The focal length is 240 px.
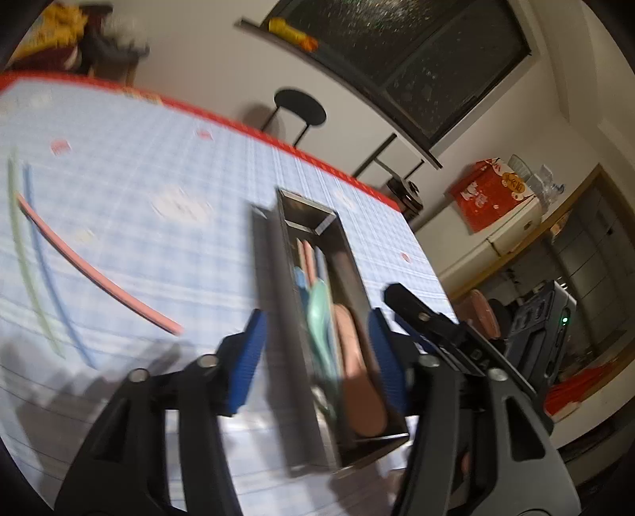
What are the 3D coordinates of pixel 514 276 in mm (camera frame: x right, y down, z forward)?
(2832, 316, 2682)

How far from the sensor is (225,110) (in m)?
0.962

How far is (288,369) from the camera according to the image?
187mm

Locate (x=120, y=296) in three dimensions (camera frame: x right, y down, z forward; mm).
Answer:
(-141, 30, 130)

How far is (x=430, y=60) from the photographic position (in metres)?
1.006

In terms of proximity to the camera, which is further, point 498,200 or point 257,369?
point 498,200

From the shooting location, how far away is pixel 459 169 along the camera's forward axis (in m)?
1.622

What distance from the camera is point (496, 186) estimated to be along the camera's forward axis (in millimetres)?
1384

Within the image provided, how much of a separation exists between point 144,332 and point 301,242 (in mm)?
208

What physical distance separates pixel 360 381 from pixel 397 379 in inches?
5.75

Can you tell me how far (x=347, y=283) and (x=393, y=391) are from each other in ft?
0.627

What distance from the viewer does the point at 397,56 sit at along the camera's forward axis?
981 millimetres

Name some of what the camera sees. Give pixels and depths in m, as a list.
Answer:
- box (295,311): 0.186 m
- green spoon (322,316): 0.222 m
- red carton (489,191): 1.431 m

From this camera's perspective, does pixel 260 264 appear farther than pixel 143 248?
Yes

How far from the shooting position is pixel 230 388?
0.072 metres

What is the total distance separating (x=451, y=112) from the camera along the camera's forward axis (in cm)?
135.1

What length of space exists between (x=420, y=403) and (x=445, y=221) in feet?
6.340

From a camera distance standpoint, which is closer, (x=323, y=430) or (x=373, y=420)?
(x=323, y=430)
